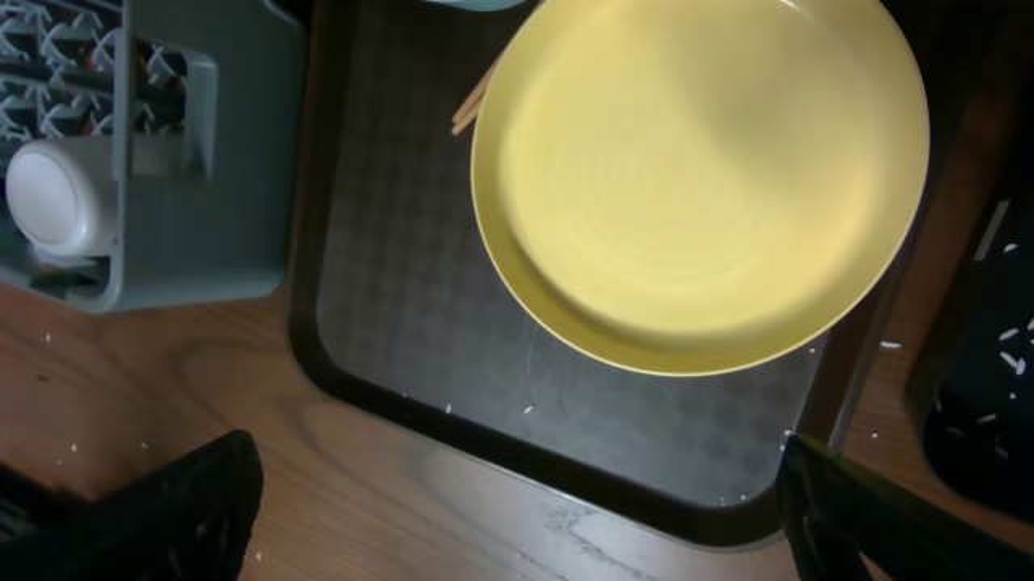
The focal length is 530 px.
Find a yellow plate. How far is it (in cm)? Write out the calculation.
Pixel: (701, 137)
Edges: (474, 188), (921, 188)
Span in the image = 921 − 474 = 447 px
Physical span ≈ 18.6 cm
Distance from the camera = focal length × physical span ÷ span in the image = 530 × 18.6 ÷ 447 = 22.1 cm
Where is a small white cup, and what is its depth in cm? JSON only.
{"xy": [62, 207], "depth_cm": 24.7}
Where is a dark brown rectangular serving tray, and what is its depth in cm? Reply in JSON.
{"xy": [417, 344], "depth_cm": 30.4}
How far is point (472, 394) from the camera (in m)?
0.296
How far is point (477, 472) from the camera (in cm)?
30.5
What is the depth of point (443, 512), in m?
0.317
